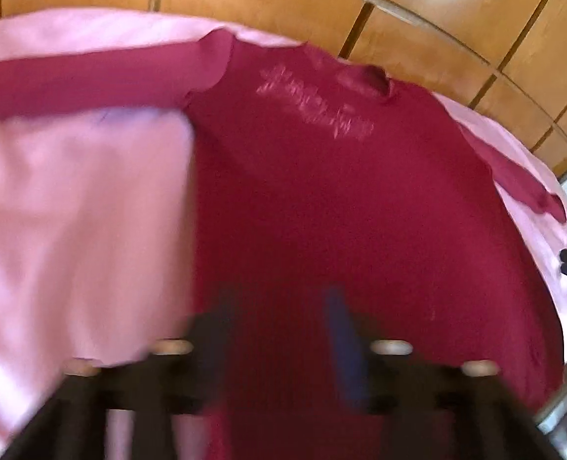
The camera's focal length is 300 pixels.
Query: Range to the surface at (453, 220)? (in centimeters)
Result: around 27 cm
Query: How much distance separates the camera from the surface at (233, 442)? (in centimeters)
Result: around 12 cm
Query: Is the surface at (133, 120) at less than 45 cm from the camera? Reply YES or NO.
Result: YES
